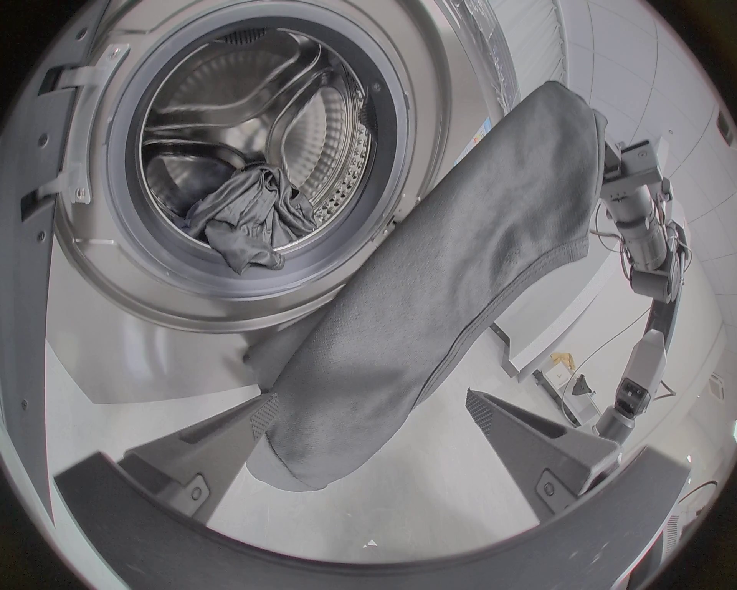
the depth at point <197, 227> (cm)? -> 21.9 centimetres
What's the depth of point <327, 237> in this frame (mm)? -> 309 millimetres
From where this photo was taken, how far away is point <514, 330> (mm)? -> 2004 millimetres
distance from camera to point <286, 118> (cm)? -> 29.8 centimetres
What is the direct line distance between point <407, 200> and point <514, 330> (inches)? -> 97.5 inches
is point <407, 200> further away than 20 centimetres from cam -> Yep
